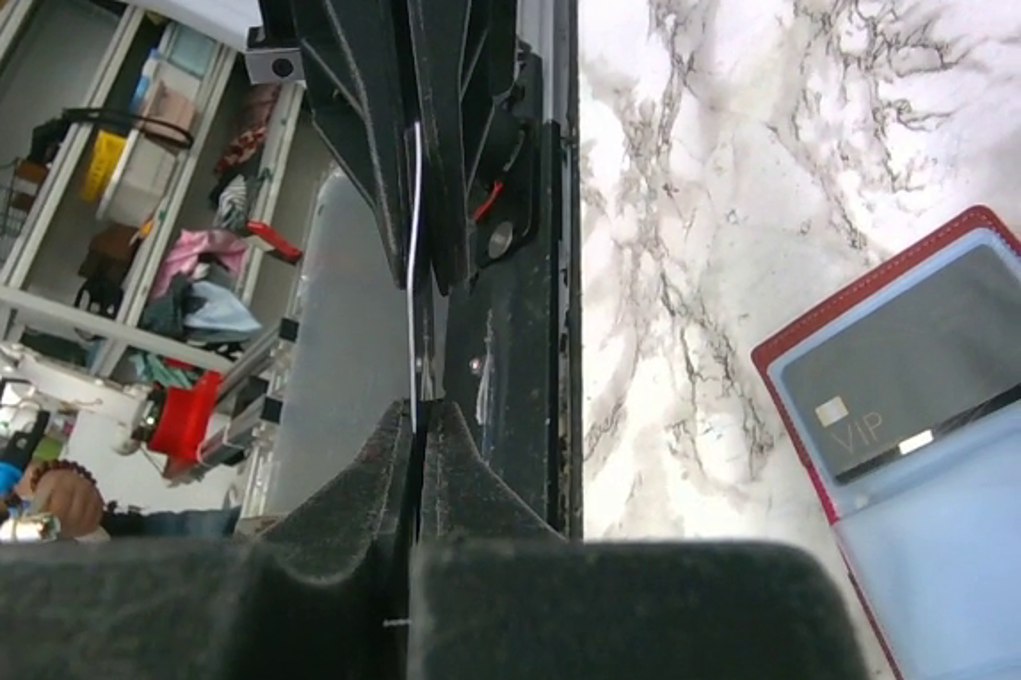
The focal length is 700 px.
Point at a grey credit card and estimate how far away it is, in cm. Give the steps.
Pixel: (932, 362)
Edge pixels: (879, 307), (954, 428)
Size in the image = √((954 − 879)² + (428 − 307)²) = 142 px
Real size ≈ 5.2 cm
Distance = focal length × real size ÷ size in the image = 700 × 5.2 ÷ 142 = 25.6 cm
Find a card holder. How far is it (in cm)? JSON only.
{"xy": [892, 381], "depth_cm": 25.4}
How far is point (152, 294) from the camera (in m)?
2.168
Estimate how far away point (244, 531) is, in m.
0.795
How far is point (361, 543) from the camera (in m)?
0.076
